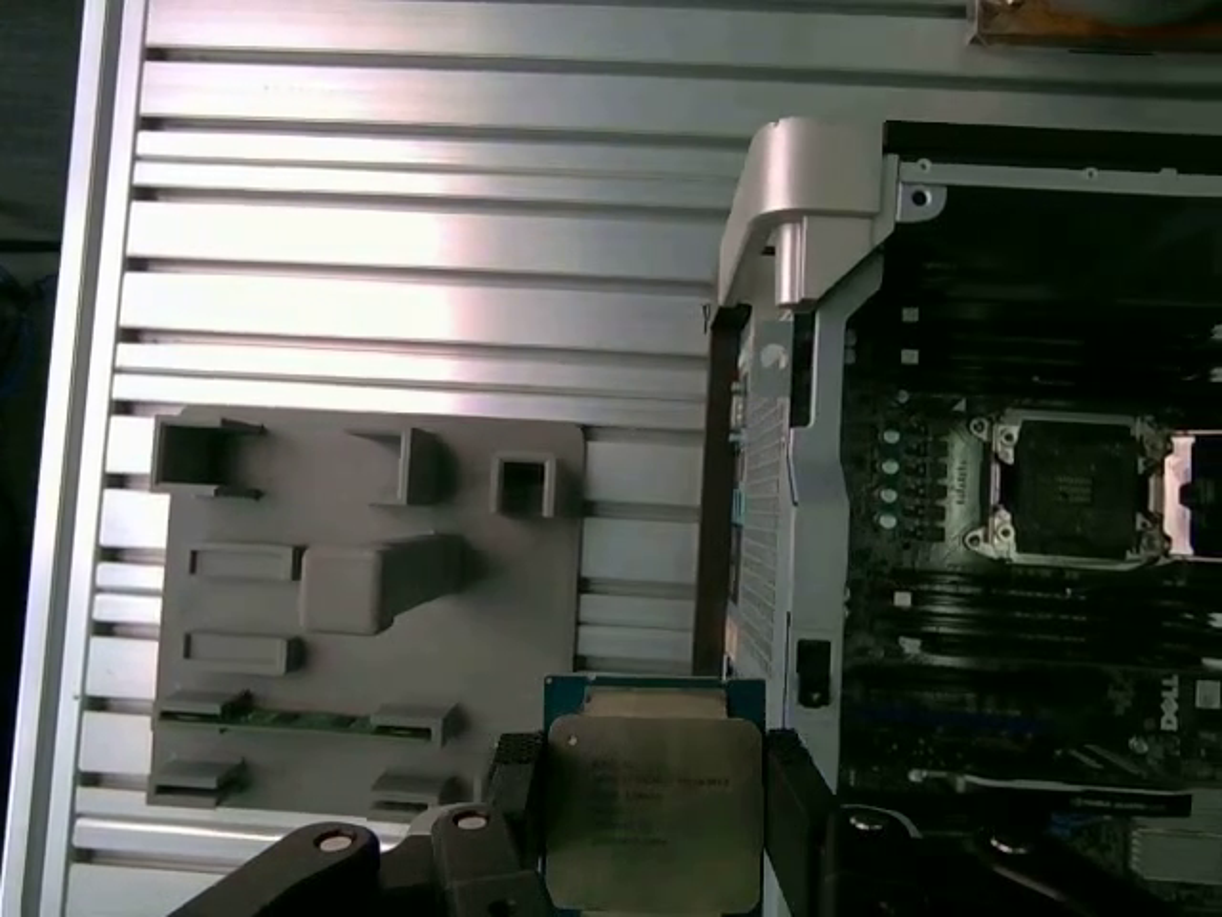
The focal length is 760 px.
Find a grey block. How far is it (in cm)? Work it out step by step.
Pixel: (354, 587)
Edge pixels: (377, 545), (385, 629)
Size in pixels = √((385 - 377)² + (629 - 545)²) = 84 px
True size ≈ 2.9 cm
Distance = focal length · true size / size in pixels = 760 · 2.9 / 84 = 26.2 cm
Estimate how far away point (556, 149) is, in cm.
41.0
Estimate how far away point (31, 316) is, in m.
1.32
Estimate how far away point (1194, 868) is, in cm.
35.7
